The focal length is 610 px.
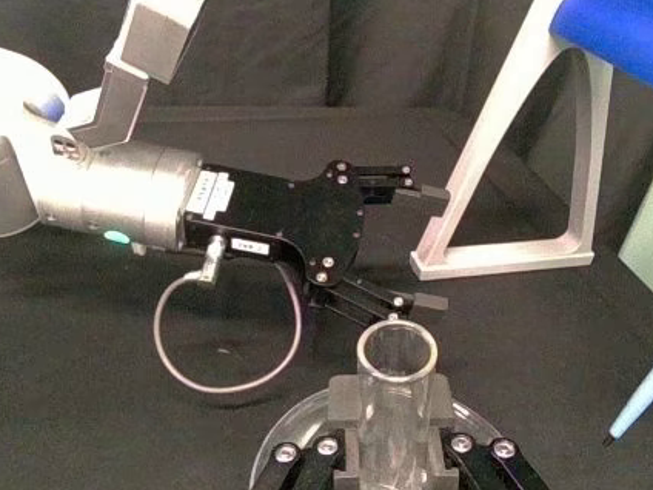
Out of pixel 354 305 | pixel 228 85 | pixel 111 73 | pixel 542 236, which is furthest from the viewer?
pixel 228 85

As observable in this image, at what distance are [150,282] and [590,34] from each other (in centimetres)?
34.9

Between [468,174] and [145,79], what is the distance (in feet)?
0.883

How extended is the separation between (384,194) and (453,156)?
0.352 m

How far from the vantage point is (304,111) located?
759 mm

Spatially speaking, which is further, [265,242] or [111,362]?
[111,362]

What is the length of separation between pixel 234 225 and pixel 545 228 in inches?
14.25

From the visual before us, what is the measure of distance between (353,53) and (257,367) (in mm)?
484

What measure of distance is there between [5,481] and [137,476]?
0.067 metres

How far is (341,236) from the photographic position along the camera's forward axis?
0.335m

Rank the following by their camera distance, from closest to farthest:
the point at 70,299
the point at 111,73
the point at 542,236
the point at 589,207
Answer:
1. the point at 111,73
2. the point at 70,299
3. the point at 589,207
4. the point at 542,236

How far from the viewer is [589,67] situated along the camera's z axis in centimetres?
41.7

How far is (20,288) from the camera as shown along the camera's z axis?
0.443 meters

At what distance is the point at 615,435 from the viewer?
297mm

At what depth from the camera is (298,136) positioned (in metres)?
0.702

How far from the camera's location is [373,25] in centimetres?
73.5

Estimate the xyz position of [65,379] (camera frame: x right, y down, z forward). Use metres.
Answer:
(-0.160, 0.082, 0.382)

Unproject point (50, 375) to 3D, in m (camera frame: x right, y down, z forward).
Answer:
(-0.170, 0.080, 0.384)

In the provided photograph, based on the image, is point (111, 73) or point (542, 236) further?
point (542, 236)

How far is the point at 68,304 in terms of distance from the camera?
17.10 inches

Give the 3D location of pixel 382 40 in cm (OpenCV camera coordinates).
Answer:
(7.1, -25.9, 74.9)

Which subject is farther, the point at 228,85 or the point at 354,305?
the point at 228,85

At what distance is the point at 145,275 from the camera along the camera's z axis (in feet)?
1.533
